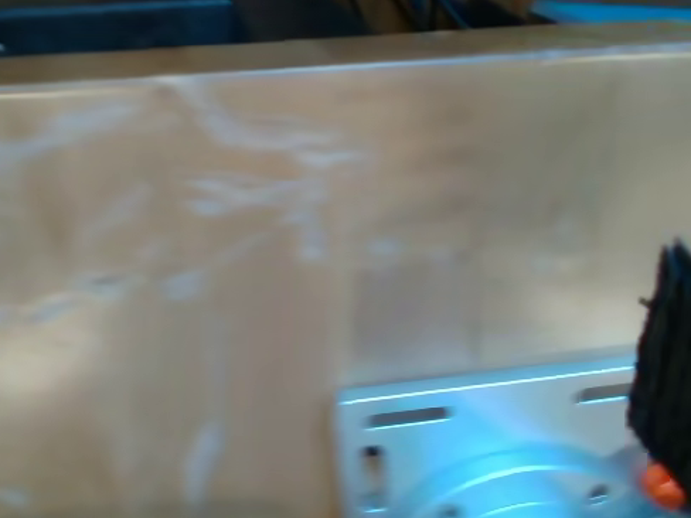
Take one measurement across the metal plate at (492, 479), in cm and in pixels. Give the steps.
Real size ≈ 12.0 cm
Edges: (341, 496), (640, 469)
Size in pixels = √((640 − 341)² + (496 − 469)²) = 300 px
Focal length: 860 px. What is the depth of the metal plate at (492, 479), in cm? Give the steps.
Distance from the camera = focal length × real size / size in pixels = 860 × 12.0 / 300 = 34.4 cm
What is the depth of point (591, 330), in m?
0.333
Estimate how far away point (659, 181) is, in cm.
31.4
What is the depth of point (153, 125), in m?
0.293
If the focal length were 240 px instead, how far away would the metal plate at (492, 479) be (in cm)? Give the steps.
Distance from the camera = focal length × real size / size in pixels = 240 × 12.0 / 300 = 9.6 cm
